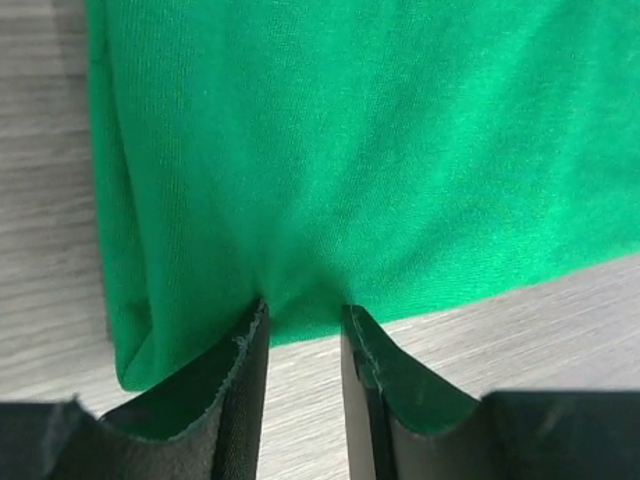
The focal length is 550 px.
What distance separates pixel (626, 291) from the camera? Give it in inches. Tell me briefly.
The depth of pixel (626, 291) is 10.1 inches.
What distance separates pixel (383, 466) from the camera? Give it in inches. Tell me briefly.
The depth of pixel (383, 466) is 2.6 inches.
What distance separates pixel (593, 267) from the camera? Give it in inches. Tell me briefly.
The depth of pixel (593, 267) is 9.1 inches.
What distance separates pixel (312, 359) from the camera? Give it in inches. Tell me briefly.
The depth of pixel (312, 359) is 6.8 inches.
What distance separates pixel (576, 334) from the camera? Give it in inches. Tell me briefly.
The depth of pixel (576, 334) is 10.0 inches.
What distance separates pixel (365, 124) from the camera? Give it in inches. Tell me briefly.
The depth of pixel (365, 124) is 5.5 inches.
